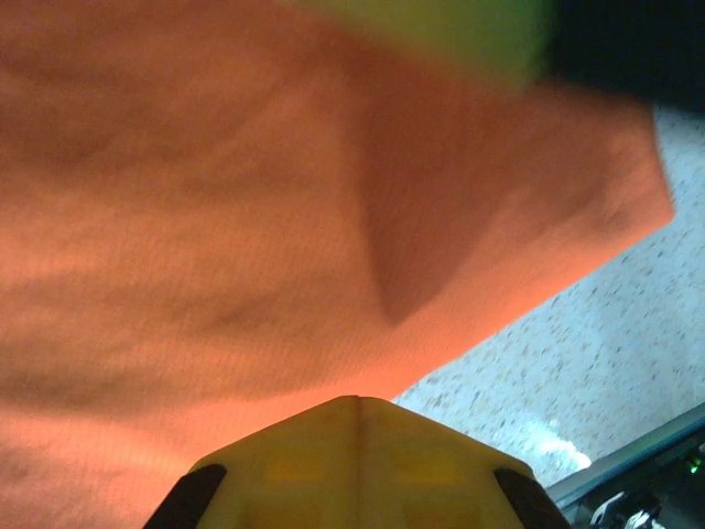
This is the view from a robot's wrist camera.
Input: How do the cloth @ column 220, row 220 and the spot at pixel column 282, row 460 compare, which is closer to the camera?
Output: The spot at pixel column 282, row 460.
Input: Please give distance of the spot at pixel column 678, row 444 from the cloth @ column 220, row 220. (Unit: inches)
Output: Around 15.4 inches.
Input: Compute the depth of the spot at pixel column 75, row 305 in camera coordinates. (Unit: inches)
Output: Around 4.2 inches.
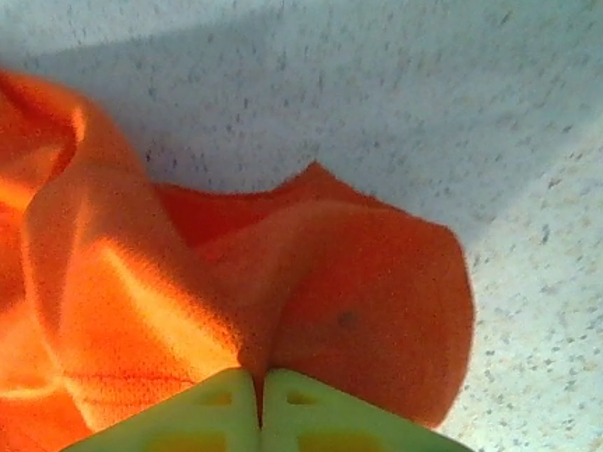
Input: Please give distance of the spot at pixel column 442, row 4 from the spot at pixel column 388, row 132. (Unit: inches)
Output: Around 2.7 inches.
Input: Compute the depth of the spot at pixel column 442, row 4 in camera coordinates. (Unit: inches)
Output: Around 10.8 inches.
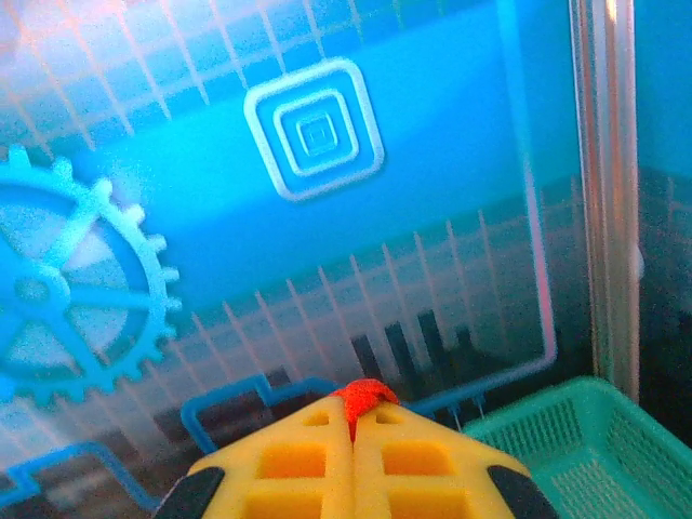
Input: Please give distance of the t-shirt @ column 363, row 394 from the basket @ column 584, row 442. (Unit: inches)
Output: Around 25.2 inches.
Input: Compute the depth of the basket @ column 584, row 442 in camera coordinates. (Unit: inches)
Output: Around 23.2 inches.
